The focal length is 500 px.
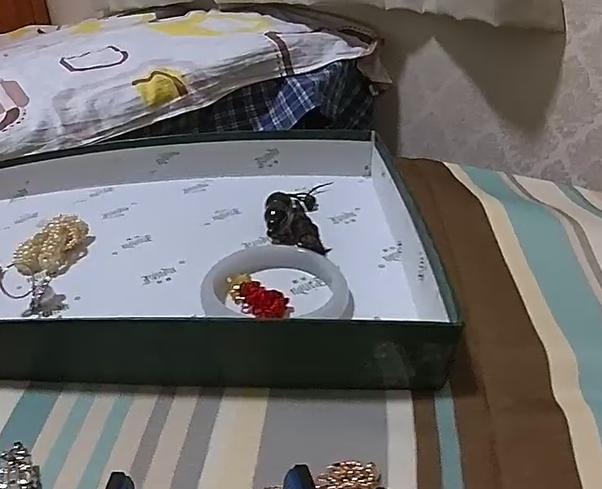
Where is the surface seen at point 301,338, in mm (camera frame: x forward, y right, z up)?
(171, 0, -32)

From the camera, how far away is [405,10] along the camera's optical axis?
86.1 cm

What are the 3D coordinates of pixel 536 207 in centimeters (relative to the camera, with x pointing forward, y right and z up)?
(33.7, 17.3, 3.5)

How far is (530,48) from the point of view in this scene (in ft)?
2.36

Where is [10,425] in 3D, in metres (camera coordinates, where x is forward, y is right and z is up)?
(0.162, -0.114, -0.068)

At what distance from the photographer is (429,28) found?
84.6cm

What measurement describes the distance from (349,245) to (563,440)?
154 mm

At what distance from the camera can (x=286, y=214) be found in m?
0.29

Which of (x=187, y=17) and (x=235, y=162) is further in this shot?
(x=187, y=17)

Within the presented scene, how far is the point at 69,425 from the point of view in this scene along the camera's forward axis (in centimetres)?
16.4

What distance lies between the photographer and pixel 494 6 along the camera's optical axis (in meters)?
0.65

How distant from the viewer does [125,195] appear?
0.34m

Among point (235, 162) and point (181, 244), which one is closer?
point (181, 244)

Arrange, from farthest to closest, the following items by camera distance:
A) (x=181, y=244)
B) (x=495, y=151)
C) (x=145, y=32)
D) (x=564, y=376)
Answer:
(x=145, y=32), (x=495, y=151), (x=181, y=244), (x=564, y=376)

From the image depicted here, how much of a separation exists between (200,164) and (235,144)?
3.0 cm

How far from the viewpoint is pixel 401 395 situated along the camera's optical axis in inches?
7.27

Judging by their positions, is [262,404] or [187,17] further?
[187,17]

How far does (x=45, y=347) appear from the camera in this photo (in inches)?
6.78

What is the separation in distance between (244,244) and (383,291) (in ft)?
0.27

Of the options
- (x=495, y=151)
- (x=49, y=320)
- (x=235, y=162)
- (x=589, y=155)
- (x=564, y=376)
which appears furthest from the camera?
(x=495, y=151)

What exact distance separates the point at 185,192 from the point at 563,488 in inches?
11.31

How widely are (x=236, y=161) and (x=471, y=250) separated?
0.17 metres

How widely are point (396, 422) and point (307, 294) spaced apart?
0.274ft
